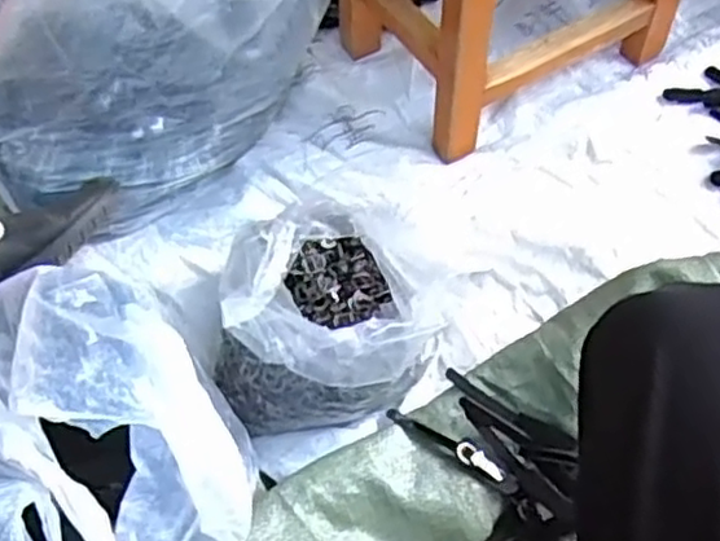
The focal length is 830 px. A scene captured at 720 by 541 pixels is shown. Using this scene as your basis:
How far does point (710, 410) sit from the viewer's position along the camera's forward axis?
35.8 cm

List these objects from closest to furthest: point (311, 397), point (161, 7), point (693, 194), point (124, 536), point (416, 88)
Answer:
point (124, 536) < point (311, 397) < point (161, 7) < point (693, 194) < point (416, 88)

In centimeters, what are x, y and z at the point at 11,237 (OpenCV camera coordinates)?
(-30.8, -2.9, 73.1)

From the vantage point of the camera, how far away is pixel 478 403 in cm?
71.5

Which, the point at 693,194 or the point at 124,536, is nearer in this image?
the point at 124,536

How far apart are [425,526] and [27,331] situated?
0.347m

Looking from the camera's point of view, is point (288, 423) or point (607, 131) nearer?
point (288, 423)

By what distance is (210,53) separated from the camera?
0.805 m

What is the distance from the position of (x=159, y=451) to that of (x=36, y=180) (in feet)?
1.115

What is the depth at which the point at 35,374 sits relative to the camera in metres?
0.581

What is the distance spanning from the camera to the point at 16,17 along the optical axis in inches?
30.83

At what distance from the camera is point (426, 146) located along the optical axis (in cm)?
91.7

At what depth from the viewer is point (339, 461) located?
68.1 centimetres

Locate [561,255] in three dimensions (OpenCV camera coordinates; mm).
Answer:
(200, -15, 820)

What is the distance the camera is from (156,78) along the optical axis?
0.775 meters

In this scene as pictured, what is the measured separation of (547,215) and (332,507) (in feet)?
1.212

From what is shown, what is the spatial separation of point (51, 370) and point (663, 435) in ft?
1.362

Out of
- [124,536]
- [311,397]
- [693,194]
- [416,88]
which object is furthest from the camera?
[416,88]

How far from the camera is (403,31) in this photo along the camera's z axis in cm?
83.7

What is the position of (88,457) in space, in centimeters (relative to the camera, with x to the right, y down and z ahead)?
(-20.2, 13.9, 61.5)

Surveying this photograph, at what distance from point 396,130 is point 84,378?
47.9 cm

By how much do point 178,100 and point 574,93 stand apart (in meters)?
0.445
